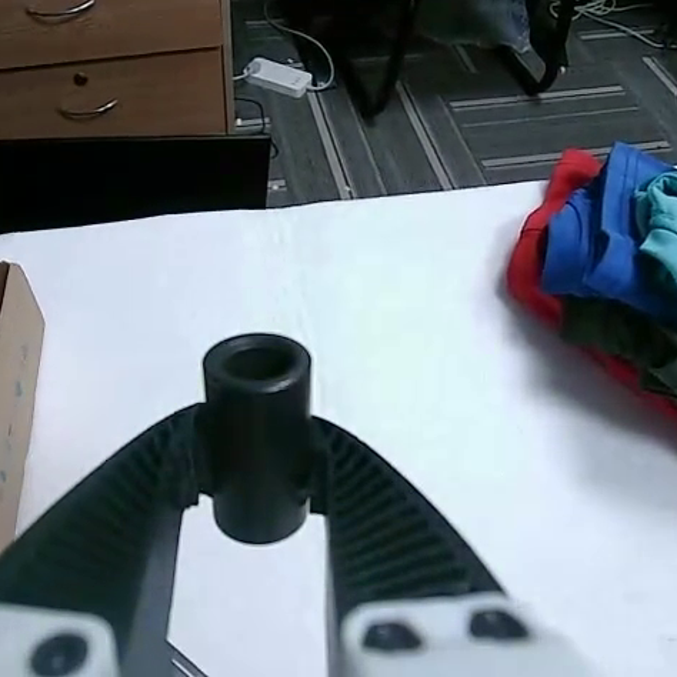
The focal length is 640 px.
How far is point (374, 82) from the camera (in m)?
1.690
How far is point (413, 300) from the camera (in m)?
0.368
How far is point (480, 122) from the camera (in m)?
1.597
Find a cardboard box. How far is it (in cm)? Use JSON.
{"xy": [10, 363], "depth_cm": 31.0}
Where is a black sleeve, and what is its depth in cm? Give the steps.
Pixel: (254, 436)
Edge pixels: (201, 441), (312, 435)
Span in the image = √((312 - 201)² + (441 - 435)²) = 111 px
Actual span ≈ 2.2 cm
Distance = focal length × actual span / span in the image = 640 × 2.2 / 111 = 12.7 cm
